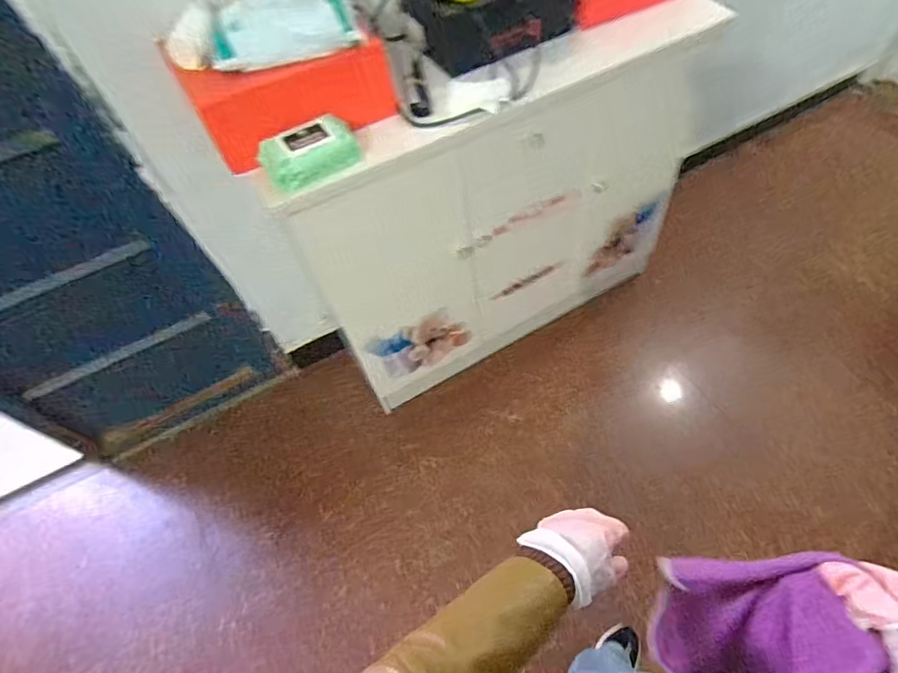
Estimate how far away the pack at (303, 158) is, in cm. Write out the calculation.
Endpoints: (264, 173), (355, 135)
Real size ≈ 18.0 cm
Size in the image = sqrt((355 - 264)^2 + (173 - 135)^2) = 99 px
Focal length ≈ 500 px
Depth = focal length * real size / size in the image = 500 * 18.0 / 99 = 90.9 cm
